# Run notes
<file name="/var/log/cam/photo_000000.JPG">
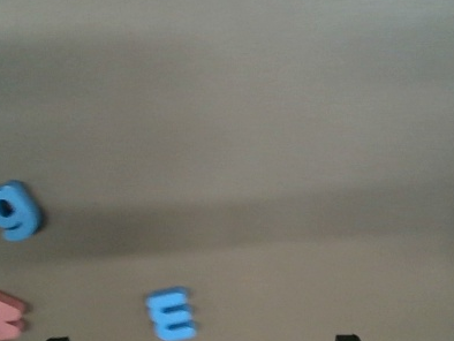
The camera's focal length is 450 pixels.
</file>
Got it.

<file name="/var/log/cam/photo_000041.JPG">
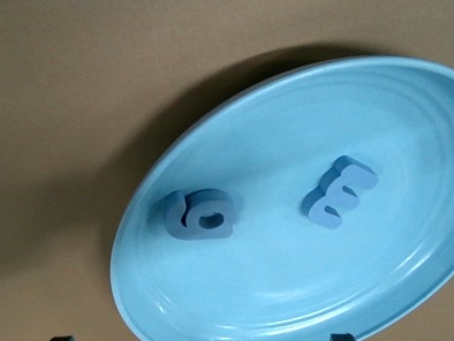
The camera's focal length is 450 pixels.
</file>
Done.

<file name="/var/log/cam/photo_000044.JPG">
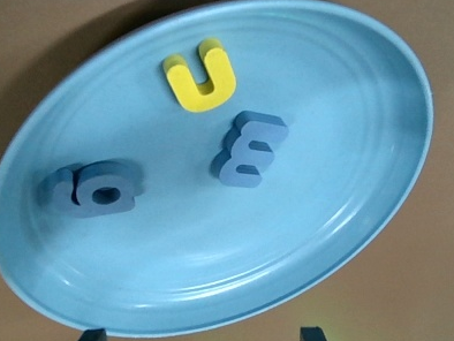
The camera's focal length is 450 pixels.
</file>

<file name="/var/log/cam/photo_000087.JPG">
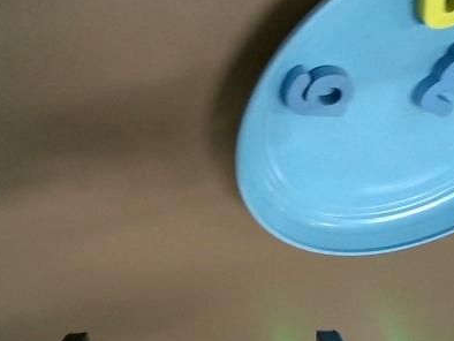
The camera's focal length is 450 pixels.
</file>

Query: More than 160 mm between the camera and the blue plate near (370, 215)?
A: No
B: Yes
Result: B
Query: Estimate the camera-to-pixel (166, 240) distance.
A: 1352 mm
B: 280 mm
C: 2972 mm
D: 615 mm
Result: B
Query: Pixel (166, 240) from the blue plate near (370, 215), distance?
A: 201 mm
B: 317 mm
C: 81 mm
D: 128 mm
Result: D
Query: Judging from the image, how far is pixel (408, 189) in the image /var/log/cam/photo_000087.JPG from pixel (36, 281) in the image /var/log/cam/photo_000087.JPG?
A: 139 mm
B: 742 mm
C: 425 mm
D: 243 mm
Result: D
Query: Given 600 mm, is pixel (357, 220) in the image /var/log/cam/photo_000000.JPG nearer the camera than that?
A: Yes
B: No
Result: A
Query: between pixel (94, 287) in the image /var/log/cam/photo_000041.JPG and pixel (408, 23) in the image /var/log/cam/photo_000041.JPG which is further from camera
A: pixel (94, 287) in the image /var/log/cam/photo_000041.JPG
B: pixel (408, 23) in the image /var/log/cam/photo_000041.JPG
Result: A
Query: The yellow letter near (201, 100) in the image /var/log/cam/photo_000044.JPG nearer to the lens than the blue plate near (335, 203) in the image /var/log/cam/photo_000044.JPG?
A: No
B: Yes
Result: B
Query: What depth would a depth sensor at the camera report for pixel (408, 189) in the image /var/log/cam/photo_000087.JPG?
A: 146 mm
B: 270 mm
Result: B
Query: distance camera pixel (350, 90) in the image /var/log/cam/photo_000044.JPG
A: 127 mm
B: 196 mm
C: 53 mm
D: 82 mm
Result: B
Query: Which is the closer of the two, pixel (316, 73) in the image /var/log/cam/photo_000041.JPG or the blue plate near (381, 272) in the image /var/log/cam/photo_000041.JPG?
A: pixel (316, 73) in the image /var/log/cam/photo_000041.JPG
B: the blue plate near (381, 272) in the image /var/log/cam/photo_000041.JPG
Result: A
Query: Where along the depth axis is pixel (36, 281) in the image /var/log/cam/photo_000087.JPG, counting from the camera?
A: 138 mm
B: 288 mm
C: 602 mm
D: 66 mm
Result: B
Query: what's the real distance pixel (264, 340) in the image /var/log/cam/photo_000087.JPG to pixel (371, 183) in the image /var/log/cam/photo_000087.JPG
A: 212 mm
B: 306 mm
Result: A
